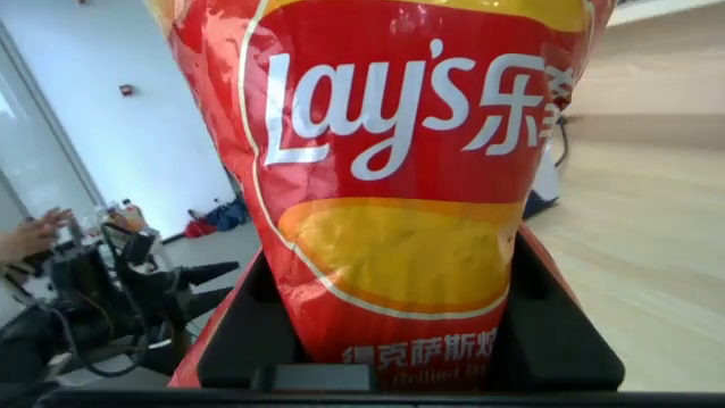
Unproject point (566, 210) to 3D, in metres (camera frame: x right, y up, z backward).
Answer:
(0.212, -0.007, -0.386)

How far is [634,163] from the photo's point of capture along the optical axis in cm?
43.4

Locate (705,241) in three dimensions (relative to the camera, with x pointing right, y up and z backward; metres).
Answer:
(0.261, -0.029, -0.282)

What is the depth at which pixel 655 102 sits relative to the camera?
1.969 ft

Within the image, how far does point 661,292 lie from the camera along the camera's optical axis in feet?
0.828

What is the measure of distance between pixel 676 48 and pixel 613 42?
98 millimetres

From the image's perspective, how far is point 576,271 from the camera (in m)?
0.299

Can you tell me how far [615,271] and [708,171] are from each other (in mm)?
193

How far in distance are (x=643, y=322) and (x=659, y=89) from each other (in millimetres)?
526

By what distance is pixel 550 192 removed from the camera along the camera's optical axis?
0.418 m

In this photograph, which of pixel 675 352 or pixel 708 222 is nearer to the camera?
pixel 675 352

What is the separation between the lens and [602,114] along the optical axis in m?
0.636

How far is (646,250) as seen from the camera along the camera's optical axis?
0.963 feet

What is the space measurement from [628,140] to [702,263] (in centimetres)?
29.4

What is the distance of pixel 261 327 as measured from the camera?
2.96 inches

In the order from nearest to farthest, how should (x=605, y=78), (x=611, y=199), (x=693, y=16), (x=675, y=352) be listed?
1. (x=675, y=352)
2. (x=611, y=199)
3. (x=693, y=16)
4. (x=605, y=78)

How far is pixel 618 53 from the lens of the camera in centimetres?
62.2

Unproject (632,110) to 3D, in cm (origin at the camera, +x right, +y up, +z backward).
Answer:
(44.3, 15.3, -60.5)

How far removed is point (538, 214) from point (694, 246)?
0.456ft

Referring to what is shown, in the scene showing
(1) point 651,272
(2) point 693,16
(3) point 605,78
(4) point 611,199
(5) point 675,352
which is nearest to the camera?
(5) point 675,352

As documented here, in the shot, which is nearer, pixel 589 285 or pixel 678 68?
pixel 589 285

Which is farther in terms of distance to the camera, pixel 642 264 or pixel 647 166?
pixel 647 166

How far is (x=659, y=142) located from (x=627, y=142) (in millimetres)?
36
